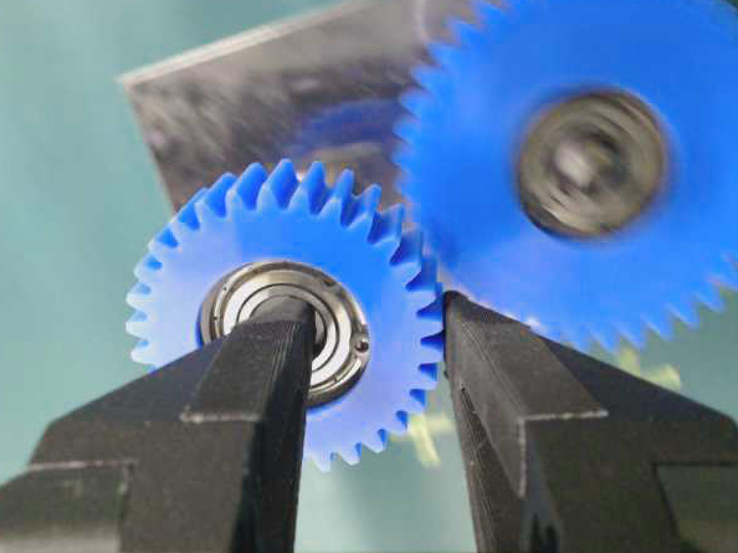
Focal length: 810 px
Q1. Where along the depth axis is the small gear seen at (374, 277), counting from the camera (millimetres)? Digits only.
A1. 164

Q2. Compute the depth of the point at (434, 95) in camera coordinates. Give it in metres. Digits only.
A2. 0.174

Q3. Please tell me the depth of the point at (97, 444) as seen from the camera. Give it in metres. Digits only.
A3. 0.088

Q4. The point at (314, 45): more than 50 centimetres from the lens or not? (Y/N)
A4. N.

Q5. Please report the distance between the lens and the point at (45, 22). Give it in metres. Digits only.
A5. 0.239

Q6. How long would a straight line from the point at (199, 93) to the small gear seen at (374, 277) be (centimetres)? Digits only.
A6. 8.8

